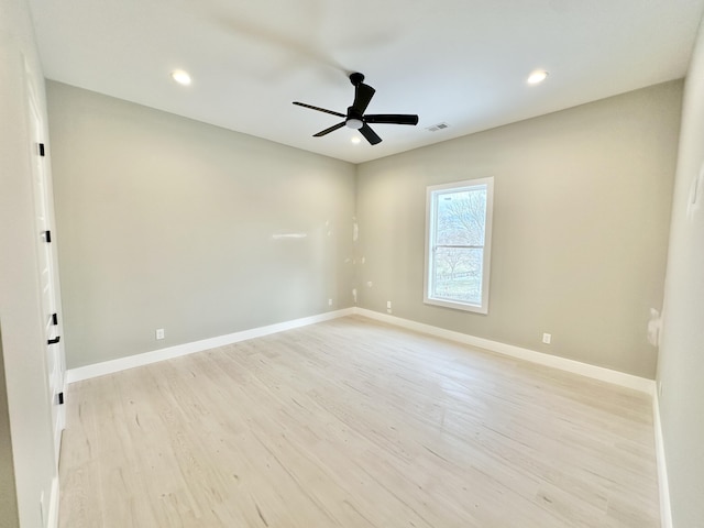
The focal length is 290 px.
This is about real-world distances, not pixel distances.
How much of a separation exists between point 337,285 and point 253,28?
12.8 ft

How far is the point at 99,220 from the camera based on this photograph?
296cm

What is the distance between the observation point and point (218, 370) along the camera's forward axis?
3178 millimetres

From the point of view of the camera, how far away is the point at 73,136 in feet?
9.17

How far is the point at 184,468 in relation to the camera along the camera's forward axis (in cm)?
184

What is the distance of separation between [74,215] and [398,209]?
4031 millimetres

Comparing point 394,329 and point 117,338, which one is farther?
point 394,329

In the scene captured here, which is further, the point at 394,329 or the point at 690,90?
the point at 394,329

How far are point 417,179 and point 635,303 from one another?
9.73 feet

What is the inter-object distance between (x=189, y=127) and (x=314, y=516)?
3.97 meters

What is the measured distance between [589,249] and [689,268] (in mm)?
1593

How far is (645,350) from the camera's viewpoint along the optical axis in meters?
2.78

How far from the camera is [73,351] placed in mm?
2871

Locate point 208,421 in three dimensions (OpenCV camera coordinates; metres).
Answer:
(-1.13, 1.24, 2.29)

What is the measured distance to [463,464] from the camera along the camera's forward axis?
73.9 inches

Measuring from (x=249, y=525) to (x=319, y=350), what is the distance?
7.58 feet

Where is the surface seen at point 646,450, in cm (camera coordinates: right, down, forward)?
(202, 128, 200)

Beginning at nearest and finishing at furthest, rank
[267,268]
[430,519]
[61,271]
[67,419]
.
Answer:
[430,519] → [67,419] → [61,271] → [267,268]

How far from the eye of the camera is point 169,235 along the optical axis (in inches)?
134

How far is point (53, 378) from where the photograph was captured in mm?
1920

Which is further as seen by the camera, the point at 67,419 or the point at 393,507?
the point at 67,419

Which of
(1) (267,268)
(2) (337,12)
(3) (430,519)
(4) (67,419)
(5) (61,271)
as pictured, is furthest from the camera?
(1) (267,268)

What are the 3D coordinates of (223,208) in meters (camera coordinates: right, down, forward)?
(-1.69, -0.73, 3.84)
